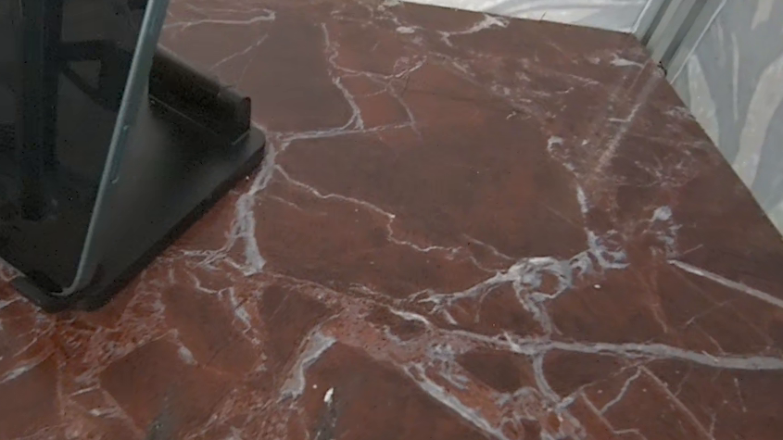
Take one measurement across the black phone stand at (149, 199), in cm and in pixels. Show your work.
Actual span ≈ 10.7 cm
Edges: (81, 309), (222, 84)
Span in pixels = √((222 - 81)² + (309 - 84)²) = 266 px
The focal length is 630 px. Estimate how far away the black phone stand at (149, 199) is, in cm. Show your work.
Distance from the camera = focal length · actual span / span in pixels = 630 · 10.7 / 266 = 25.3 cm
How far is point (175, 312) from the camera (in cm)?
22.7
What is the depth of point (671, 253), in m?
0.296
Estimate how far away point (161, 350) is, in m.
0.215
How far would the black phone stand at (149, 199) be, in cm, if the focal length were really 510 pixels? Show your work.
Distance from the camera = focal length · actual span / span in pixels = 510 · 10.7 / 266 = 20.5 cm
